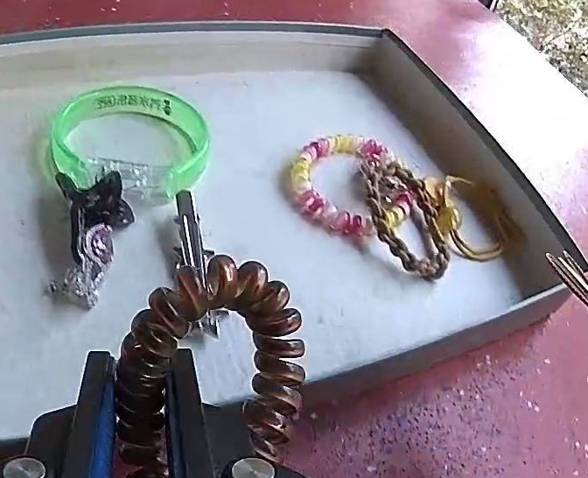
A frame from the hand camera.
Q1. The black hair clip at (87, 242): more than 0.4m from the lens or not?
A1. no

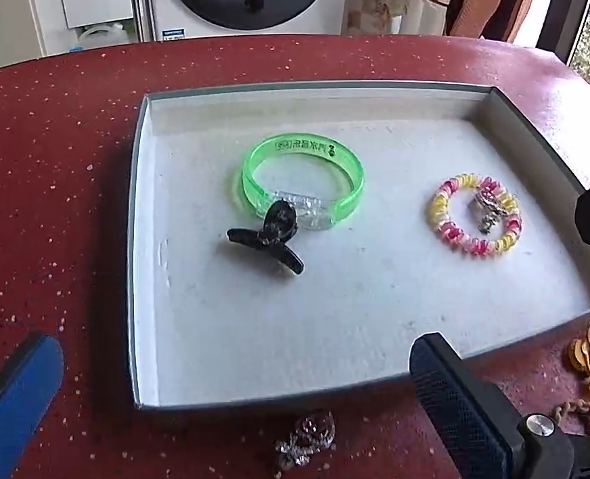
Q2. The grey tray at (132, 241): more than 0.25m from the lens or not?
A2. no

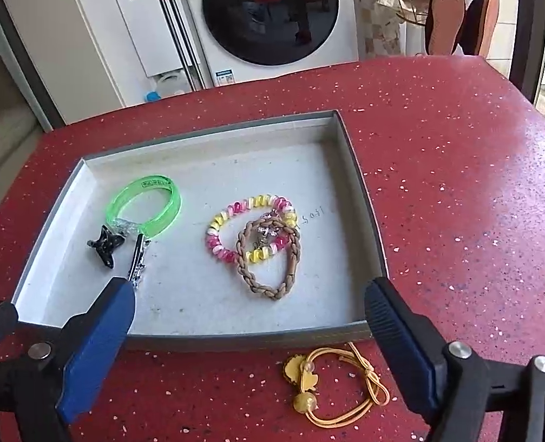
Q3. The spot at pixel (242, 216): more than 0.4m from the lens or not?
A3. no

